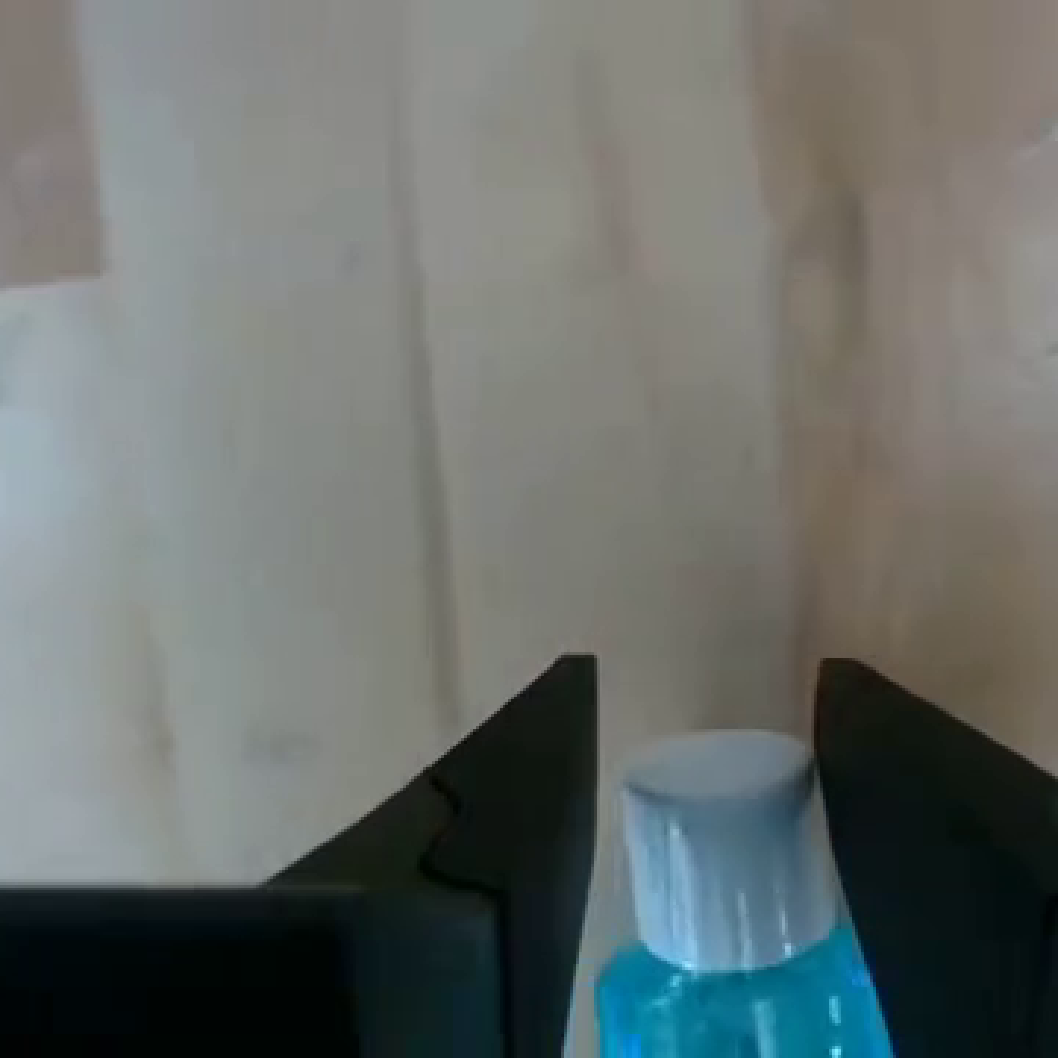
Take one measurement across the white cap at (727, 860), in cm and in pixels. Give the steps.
Physical size ≈ 2.6 cm
Opposite edges: (706, 732), (746, 967)
Apparent size = sqrt((746 - 706)^2 + (967 - 732)^2) = 238 px
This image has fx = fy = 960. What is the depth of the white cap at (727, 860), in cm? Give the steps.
Distance = focal length * physical size / apparent size = 960 * 2.6 / 238 = 10.5 cm
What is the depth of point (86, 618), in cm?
13.2
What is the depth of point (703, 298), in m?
0.114
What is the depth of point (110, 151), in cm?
12.4
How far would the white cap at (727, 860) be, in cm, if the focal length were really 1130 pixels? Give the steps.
Distance = focal length * physical size / apparent size = 1130 * 2.6 / 238 = 12.3 cm
